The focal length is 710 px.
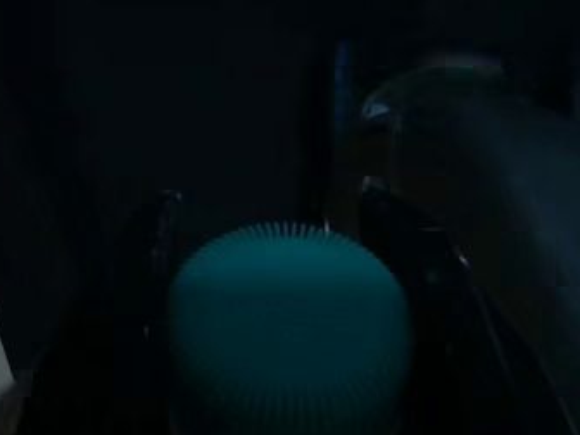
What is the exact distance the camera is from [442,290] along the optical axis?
0.264 feet

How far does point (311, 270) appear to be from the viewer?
0.263ft

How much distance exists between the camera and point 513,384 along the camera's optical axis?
2.86 inches

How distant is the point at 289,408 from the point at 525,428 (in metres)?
0.022

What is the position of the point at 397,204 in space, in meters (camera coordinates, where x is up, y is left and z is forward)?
(0.002, -0.014, 0.096)

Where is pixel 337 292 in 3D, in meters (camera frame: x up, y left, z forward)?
(-0.008, -0.005, 0.079)

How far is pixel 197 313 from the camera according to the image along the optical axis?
78mm

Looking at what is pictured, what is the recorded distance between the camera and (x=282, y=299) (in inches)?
3.06

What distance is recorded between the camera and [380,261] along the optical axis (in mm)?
87

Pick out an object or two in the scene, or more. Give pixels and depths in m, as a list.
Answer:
- teal ribbed cap (290, 356): 0.075 m

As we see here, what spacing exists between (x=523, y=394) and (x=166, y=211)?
47mm

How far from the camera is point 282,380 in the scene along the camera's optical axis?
0.244 feet

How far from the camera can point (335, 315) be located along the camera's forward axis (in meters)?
0.077
